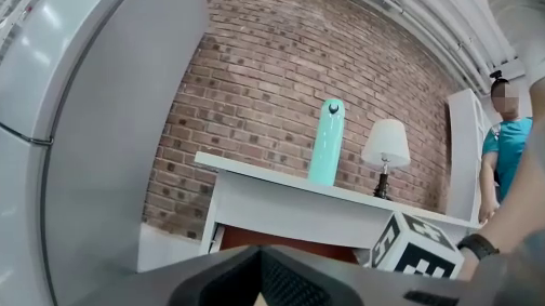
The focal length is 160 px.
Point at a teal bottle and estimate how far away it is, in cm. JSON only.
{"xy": [327, 143], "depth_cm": 36.0}
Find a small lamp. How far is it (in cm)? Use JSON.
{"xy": [386, 147], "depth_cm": 53.1}
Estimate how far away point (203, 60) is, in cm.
76.7
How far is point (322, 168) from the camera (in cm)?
35.9
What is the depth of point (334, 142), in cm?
35.9
